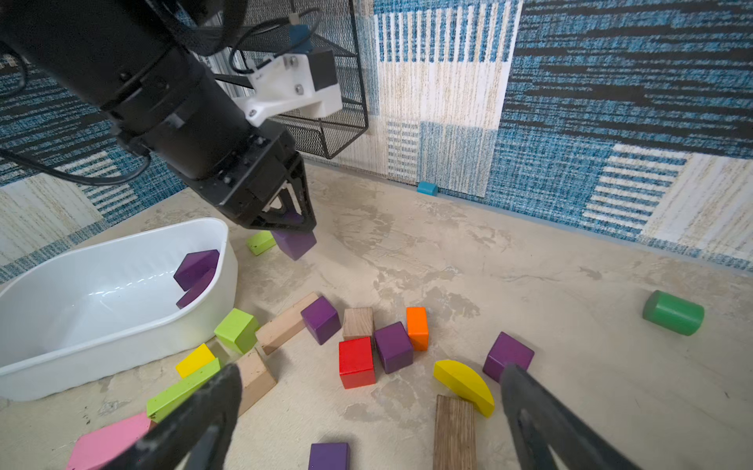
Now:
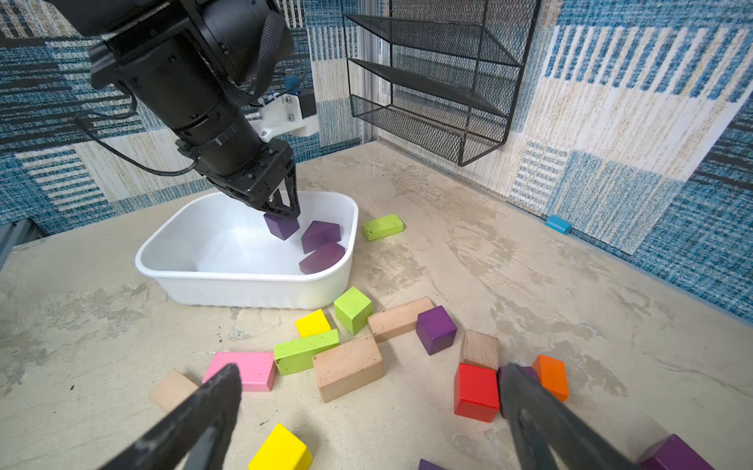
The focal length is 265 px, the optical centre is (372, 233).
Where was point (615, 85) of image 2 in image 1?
[431, 60]
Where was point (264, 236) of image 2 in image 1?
[136, 288]
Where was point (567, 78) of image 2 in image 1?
[397, 60]
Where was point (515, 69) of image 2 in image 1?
[352, 59]
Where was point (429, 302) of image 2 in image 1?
[315, 296]
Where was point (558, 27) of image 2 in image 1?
[376, 16]
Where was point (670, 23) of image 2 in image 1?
[449, 4]
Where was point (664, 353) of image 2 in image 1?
[504, 269]
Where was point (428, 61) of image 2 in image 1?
hidden
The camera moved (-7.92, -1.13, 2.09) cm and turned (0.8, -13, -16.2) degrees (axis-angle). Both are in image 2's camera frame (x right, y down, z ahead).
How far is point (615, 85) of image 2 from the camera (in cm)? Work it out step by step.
Same point in image 1: (431, 60)
Lens distortion: small, but non-square pixels can throw off triangulation
Depth by eye ≈ 34.8 cm
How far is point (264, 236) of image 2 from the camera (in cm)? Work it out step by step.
Same point in image 1: (136, 288)
Lens distortion: small
Without the rotation = (136, 288) rotated by (-0.8, 13, 16.2) degrees = (221, 233)
Parallax in x = 221 − 264 = -43 px
Pixels from centre = 221 − 372 = -151 px
Depth = (focal length × move right − pixels from centre × move ahead) ÷ parallax = (265 × (-7.92) − (-151) × 2.09) ÷ (-43) = (-2098.8 − (-315.59)) ÷ (-43) = -1783.21 ÷ (-43) = 41.5 cm
